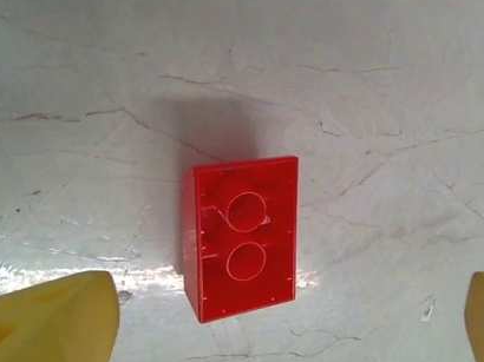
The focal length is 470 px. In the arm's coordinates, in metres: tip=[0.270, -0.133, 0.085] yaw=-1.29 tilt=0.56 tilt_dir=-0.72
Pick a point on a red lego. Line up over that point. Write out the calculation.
Red lego: at (241, 203)
Where the gripper would land: (213, 220)
Error right in the image ≈ 0.008 m
Error up in the image ≈ 0.004 m
Image right, in the arm's axes = (cos(yaw), sin(yaw)) = (cos(-1.29), sin(-1.29)) = (0.277, -0.961)
Image up, in the arm's axes = (-sin(yaw), cos(yaw)) = (0.961, 0.277)
Move = error right · image right + error up · image up = 0.008 · (0.277, -0.961) + 0.004 · (0.961, 0.277) = (0.006, -0.007) m
Goal = tip + move = (0.270, -0.133) + (0.006, -0.007) = (0.276, -0.140) m
Length of the move = √(0.006² + (-0.007)²) = 0.009 m
Lined up to begin with (within 0.02 m)? 0.009 < 0.02, so yes
